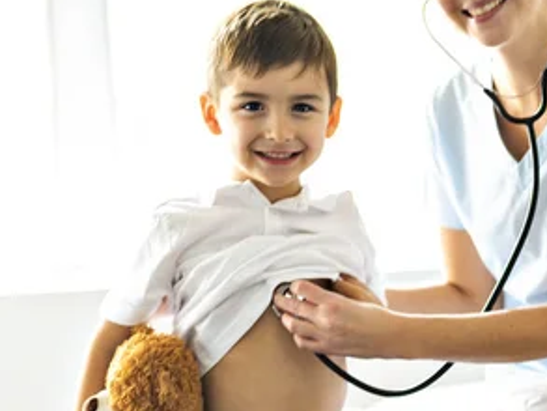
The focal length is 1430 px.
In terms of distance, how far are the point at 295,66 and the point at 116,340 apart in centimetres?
38

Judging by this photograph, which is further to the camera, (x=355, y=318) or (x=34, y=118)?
(x=34, y=118)

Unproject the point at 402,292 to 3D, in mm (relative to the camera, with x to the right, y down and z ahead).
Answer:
(179, 121, 1986)

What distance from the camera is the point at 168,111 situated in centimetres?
289

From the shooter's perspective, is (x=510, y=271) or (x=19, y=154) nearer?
(x=510, y=271)

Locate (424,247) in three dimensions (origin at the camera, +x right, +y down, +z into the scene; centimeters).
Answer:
(31, 9, 292)

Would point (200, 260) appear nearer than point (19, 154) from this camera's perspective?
Yes

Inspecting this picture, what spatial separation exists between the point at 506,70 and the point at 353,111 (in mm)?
1056

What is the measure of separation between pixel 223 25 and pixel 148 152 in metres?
1.24

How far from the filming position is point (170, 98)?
2885mm

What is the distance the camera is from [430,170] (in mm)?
2071

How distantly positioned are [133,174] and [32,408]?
509mm

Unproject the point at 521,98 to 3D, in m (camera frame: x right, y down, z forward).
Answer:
(0.33, -0.14, 1.90)

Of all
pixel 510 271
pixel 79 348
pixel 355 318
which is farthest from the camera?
pixel 79 348

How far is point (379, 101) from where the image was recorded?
295 centimetres

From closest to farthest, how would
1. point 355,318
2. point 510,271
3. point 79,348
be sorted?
point 355,318
point 510,271
point 79,348

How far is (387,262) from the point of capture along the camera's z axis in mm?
2881

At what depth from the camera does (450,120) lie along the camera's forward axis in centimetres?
200

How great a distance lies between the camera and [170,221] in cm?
167

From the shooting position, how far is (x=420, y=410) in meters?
2.28

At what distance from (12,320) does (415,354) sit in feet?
4.04

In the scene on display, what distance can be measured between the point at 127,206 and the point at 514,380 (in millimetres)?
1152

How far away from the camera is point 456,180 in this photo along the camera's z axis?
1.99m
